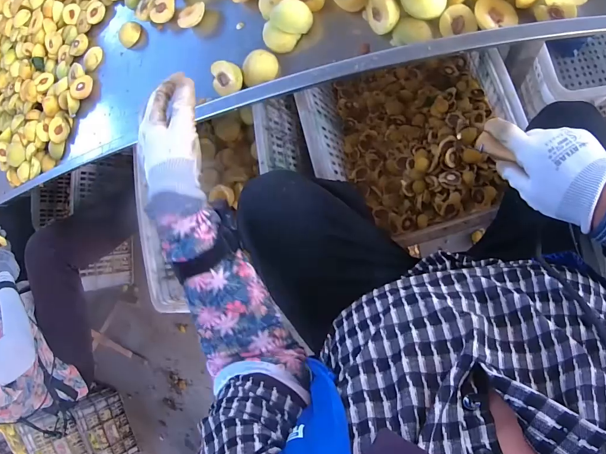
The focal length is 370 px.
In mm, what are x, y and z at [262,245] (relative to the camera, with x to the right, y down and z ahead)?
(-52, 24, 469)

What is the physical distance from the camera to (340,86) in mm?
819

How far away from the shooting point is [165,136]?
1.079 ft

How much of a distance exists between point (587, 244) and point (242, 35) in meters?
0.587

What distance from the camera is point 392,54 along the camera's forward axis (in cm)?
39.5

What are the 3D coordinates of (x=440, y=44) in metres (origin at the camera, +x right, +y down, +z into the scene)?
(0.157, -0.214, 0.367)

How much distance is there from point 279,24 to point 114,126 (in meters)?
0.409

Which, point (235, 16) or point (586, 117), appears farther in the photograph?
point (235, 16)

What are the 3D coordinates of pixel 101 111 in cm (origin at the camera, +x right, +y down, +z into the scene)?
(-44.6, -22.9, 67.1)

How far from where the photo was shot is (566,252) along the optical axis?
0.347 m

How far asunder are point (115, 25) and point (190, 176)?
62.7 cm

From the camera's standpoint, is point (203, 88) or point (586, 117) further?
point (203, 88)

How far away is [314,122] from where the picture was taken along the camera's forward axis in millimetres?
623

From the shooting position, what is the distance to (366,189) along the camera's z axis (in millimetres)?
696

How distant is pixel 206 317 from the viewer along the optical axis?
35.7cm

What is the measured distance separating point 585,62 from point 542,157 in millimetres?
637

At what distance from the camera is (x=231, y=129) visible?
2.796 ft

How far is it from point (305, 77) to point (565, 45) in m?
0.660

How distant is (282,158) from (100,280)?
801 millimetres

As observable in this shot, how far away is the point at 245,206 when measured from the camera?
0.469 meters
